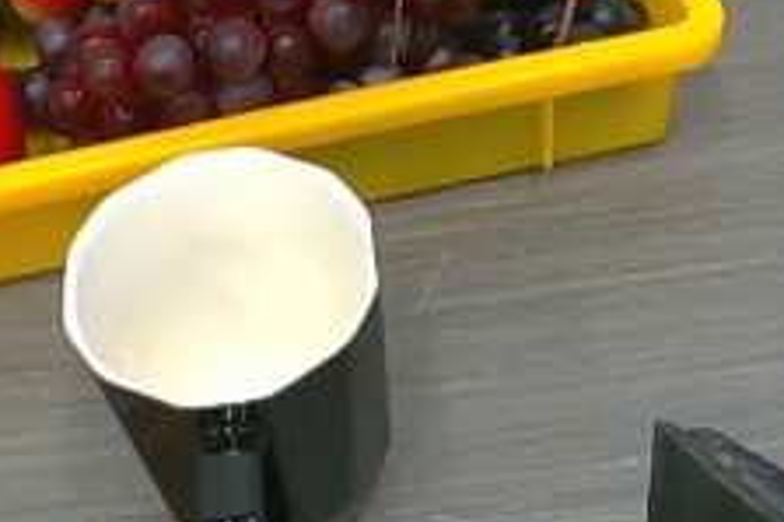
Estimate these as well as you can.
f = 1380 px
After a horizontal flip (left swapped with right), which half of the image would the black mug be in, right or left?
right
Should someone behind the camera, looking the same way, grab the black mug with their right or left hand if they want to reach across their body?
right
